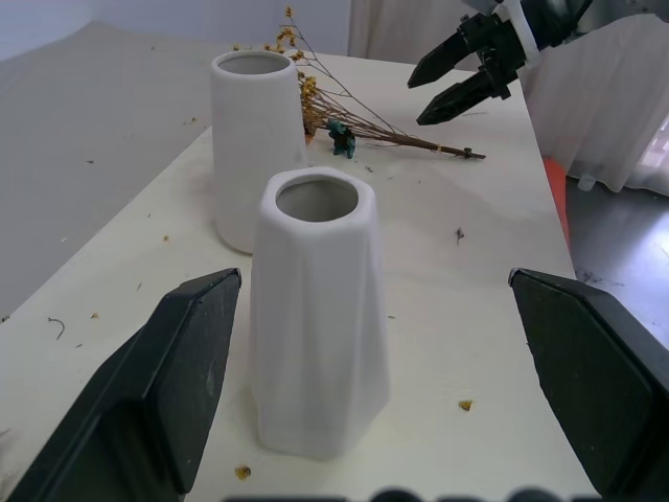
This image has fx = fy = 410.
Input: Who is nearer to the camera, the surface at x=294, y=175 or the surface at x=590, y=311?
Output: The surface at x=590, y=311.
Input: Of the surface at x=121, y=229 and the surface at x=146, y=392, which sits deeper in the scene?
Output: The surface at x=121, y=229.
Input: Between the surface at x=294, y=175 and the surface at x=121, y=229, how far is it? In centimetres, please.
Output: 24.7 cm.
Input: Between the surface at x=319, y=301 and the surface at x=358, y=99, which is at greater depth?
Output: The surface at x=358, y=99.
